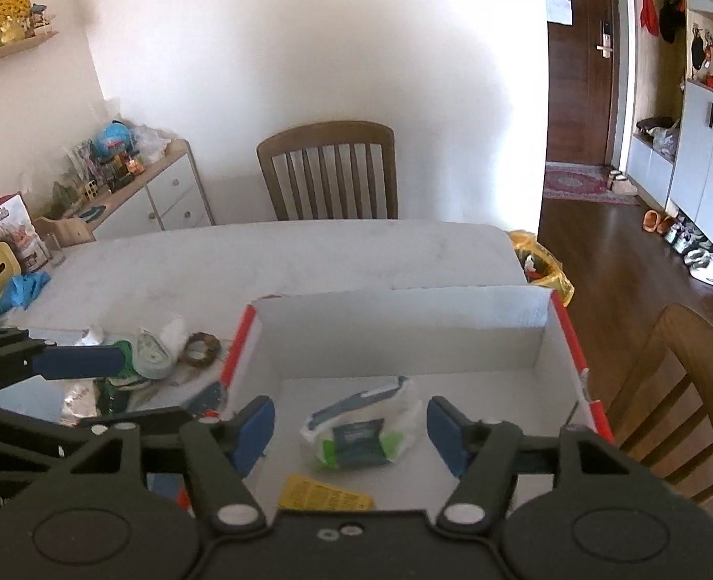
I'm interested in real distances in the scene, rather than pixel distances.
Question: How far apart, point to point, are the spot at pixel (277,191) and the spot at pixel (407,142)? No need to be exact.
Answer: ~18in

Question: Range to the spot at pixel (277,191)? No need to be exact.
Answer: ~50in

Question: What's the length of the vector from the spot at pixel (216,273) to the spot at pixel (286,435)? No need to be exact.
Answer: ~13in

